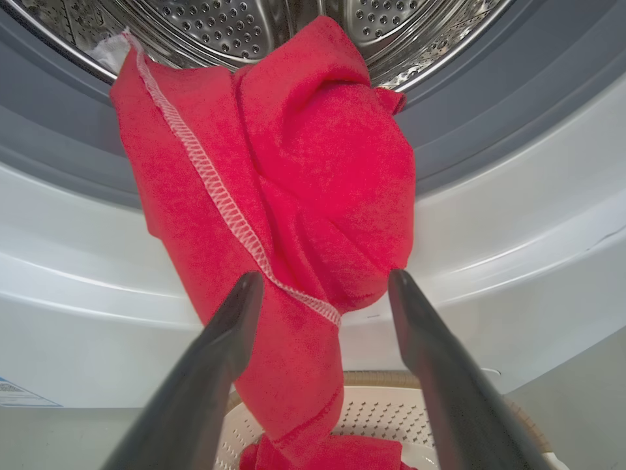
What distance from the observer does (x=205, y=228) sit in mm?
128

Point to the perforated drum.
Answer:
(246, 25)

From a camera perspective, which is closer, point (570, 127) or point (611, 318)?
point (570, 127)

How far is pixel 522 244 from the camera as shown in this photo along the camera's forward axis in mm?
163

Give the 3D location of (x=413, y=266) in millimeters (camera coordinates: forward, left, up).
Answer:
(185, -59, -19)

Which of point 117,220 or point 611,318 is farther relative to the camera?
point 611,318

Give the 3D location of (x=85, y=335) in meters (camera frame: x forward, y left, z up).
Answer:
(0.215, 0.153, -0.068)

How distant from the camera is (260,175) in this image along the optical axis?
131mm

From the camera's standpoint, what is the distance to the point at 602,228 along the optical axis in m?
0.144

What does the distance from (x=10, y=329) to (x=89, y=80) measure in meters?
0.172

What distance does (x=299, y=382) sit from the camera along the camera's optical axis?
14.3cm

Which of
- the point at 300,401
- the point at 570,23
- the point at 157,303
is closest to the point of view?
the point at 570,23

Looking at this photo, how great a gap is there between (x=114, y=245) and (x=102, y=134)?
0.186 ft

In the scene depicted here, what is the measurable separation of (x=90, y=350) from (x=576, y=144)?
12.71 inches

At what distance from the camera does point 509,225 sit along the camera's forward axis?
15.7 centimetres

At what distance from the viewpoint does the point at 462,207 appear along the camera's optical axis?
0.150m

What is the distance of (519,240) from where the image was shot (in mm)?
162

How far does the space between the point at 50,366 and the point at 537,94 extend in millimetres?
380
